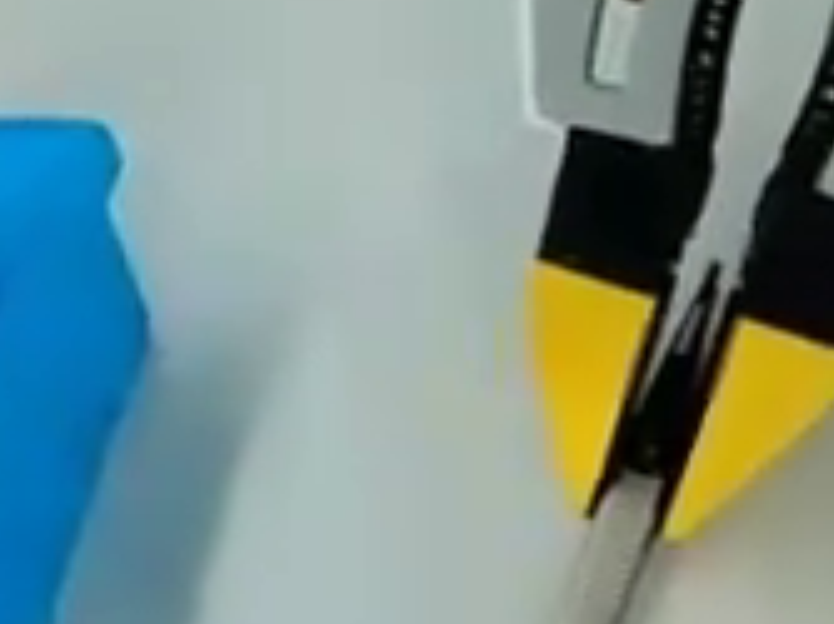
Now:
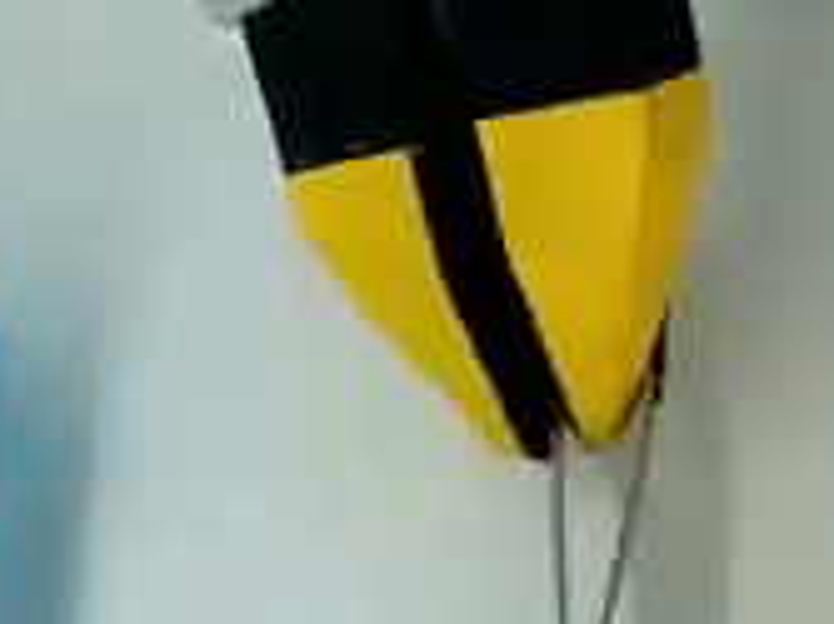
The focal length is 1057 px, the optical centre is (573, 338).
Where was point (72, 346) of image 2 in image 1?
[235, 362]
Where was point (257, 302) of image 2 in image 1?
[415, 374]
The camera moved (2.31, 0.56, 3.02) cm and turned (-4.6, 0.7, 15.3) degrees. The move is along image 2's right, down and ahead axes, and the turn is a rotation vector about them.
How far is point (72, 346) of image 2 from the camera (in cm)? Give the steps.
Match in image 1: (235, 362)
Lens distortion: too large to triangulate
Depth by eye ≈ 18.8 cm
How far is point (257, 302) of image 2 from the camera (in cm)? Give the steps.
Match in image 1: (415, 374)
Lens distortion: too large to triangulate
Depth by eye ≈ 18.6 cm
